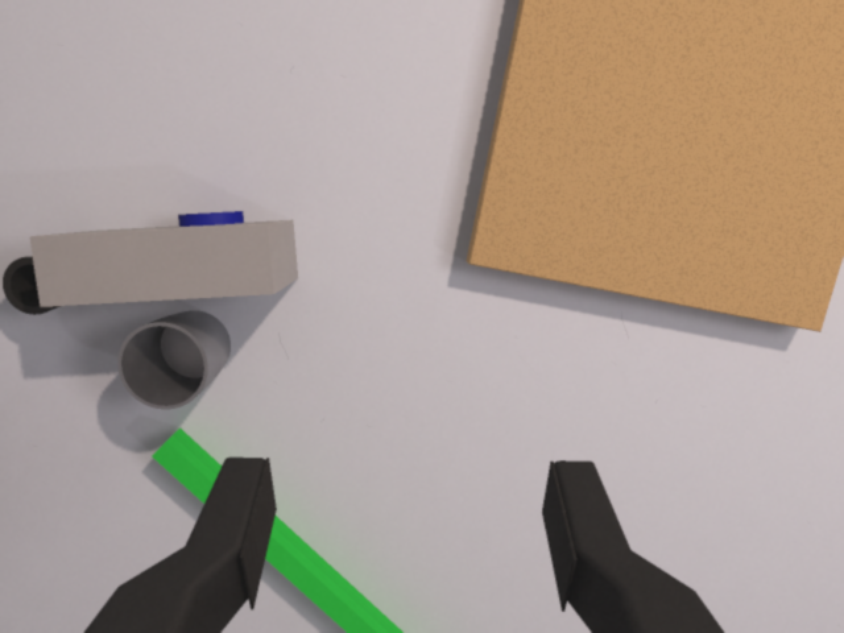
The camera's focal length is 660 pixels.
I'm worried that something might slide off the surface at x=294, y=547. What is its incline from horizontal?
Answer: about 89 degrees
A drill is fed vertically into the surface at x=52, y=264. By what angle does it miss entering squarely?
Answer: about 0 degrees
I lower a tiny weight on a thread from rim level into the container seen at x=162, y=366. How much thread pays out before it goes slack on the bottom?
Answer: about 5 cm
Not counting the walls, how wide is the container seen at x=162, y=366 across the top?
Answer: about 4 cm
